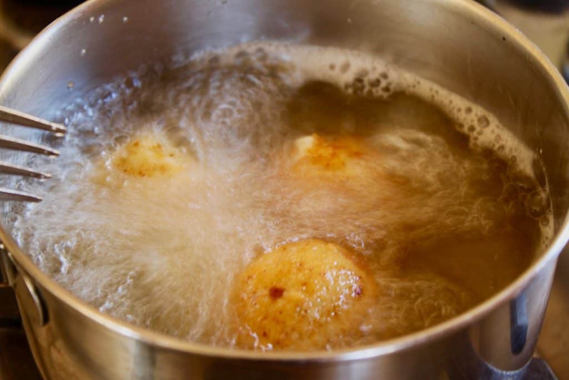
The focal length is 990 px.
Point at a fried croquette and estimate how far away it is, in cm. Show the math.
Position in the image: (303, 297)
Edges: (236, 310), (374, 283)
Apparent size = √((374 − 236)² + (310 − 283)²) = 141 px
Real size ≈ 4.6 cm
Depth = focal length × real size / apparent size = 990 × 4.6 / 141 = 32.3 cm
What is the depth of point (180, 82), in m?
0.436
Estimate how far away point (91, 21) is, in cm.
38.8
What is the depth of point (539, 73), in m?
0.359
